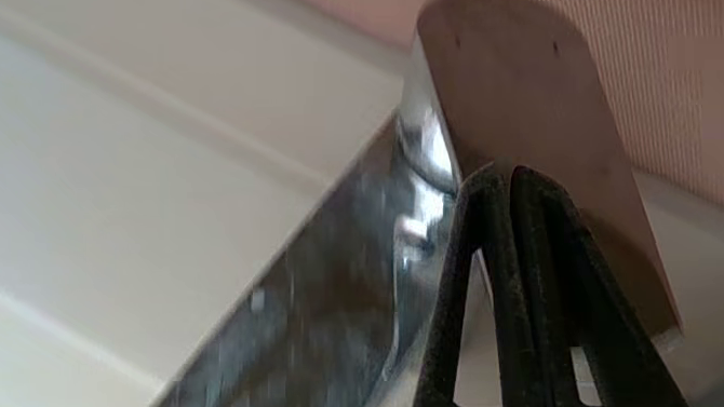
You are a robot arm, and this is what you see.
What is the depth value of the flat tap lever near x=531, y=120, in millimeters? It's 147 millimetres away.
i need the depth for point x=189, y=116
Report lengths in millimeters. Approximately 342 millimetres.
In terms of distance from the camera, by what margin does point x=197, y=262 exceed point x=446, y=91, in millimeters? Point x=197, y=262 sits 148 millimetres further back.
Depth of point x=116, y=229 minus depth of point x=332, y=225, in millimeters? 129 millimetres farther.
